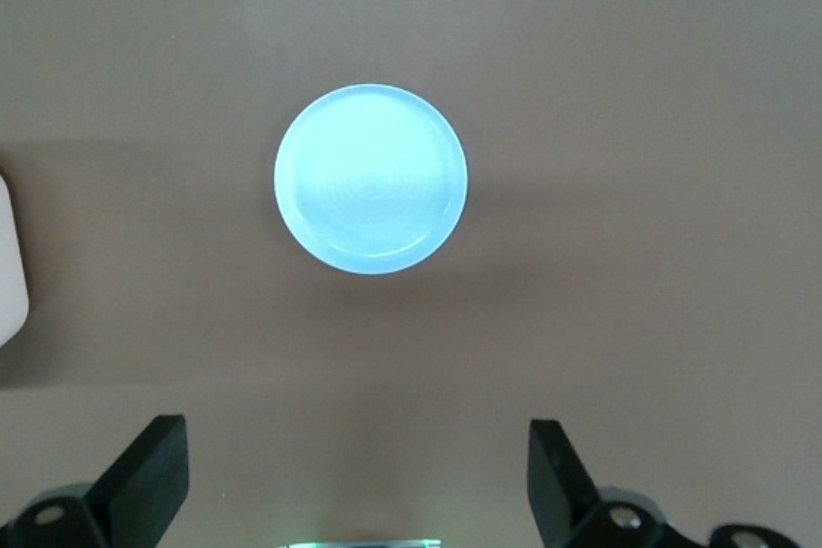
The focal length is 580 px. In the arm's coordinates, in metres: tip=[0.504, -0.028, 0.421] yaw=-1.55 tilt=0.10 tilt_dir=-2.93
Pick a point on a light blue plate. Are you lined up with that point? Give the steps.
Light blue plate: at (371, 164)
Spot straight below the gripper: (379, 192)
Gap right in the image ≈ -0.007 m
Gap up in the image ≈ 0.028 m
Image right, in the arm's axes = (cos(yaw), sin(yaw)) = (cos(-1.55), sin(-1.55)) = (0.021, -1.000)
Image up, in the arm's axes = (-sin(yaw), cos(yaw)) = (1.000, 0.021)
Move = gap right × image right + gap up × image up = -0.007 × (0.021, -1.000) + 0.028 × (1.000, 0.021) = (0.028, 0.008) m
New position = tip + move = (0.504, -0.028) + (0.028, 0.008) = (0.532, -0.020) m
Length of the move = √(0.028² + 0.008²) = 0.029 m
Lined up (within 0.02 m)? 0.029 ≥ 0.02, so no
